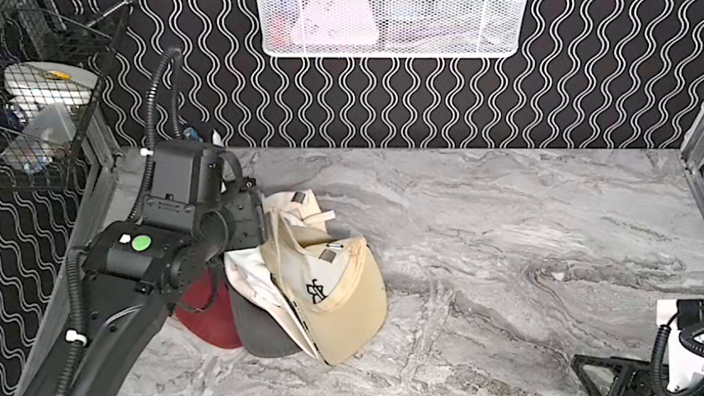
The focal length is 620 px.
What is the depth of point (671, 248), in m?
1.091
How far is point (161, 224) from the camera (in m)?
0.570
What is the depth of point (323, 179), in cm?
119.6
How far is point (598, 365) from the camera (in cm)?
63.7
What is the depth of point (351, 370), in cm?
93.9
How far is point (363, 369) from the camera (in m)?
0.945
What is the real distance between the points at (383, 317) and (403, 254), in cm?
14.6
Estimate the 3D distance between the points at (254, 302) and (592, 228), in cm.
62.1
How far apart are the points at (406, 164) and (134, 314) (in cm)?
81.0
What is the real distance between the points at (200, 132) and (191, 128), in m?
0.014
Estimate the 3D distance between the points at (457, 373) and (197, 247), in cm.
52.8
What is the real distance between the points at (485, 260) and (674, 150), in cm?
49.6
